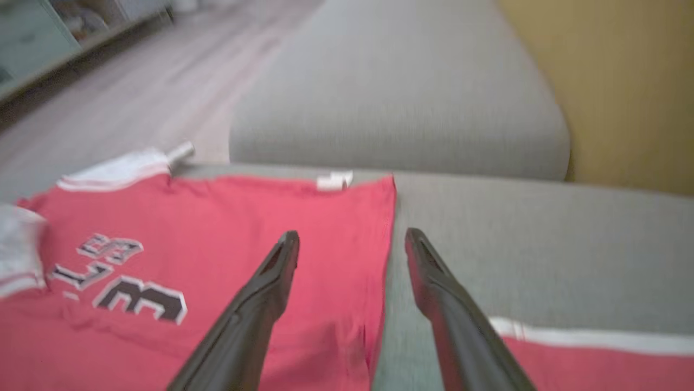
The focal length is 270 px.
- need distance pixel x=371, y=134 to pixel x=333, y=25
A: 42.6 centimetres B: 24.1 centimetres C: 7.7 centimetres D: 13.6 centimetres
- A
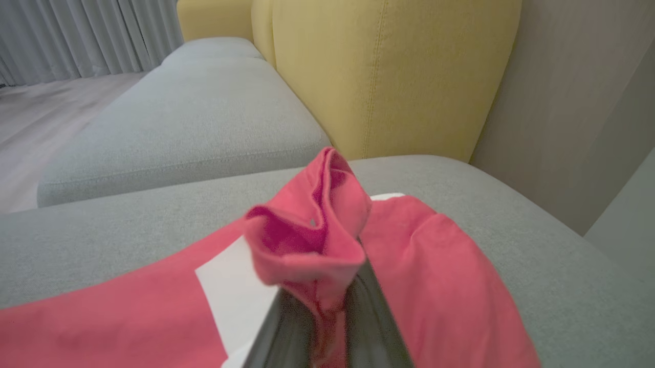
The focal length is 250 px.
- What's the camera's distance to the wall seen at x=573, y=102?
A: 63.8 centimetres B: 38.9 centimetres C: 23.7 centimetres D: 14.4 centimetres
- B
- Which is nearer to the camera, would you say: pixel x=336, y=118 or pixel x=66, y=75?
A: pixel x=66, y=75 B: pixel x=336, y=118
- B
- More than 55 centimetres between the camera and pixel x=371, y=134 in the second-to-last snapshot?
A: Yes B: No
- B
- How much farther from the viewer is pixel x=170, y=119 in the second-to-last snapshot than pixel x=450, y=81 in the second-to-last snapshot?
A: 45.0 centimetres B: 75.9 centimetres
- B
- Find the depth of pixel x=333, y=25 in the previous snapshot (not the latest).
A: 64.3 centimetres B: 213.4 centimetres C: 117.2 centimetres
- A
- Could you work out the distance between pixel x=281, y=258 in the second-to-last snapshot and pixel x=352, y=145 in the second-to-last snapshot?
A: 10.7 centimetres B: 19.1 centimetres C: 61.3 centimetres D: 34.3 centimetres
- D
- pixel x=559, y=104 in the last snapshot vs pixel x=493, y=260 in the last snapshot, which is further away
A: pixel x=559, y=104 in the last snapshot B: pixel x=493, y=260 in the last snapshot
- A
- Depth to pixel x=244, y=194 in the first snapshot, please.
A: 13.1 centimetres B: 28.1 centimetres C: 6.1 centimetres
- B
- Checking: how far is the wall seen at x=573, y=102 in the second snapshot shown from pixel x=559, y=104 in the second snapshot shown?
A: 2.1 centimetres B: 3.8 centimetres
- A
